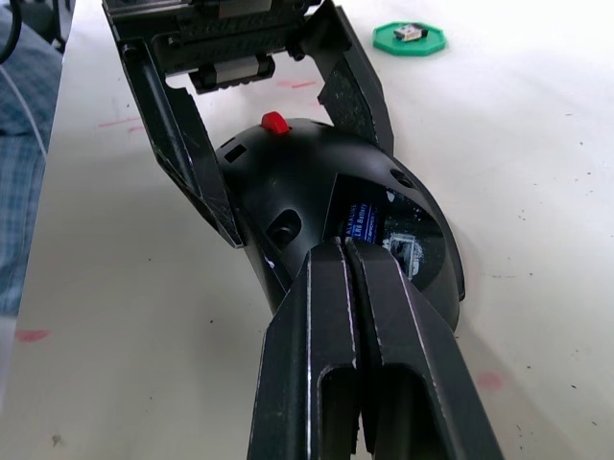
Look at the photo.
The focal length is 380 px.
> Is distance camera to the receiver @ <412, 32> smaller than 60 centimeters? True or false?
True.
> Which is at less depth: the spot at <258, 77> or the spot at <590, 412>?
The spot at <590, 412>.
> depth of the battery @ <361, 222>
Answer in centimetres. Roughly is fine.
~11 centimeters.
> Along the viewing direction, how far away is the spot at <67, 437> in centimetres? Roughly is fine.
~10 centimeters.
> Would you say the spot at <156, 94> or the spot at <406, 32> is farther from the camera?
The spot at <406, 32>.
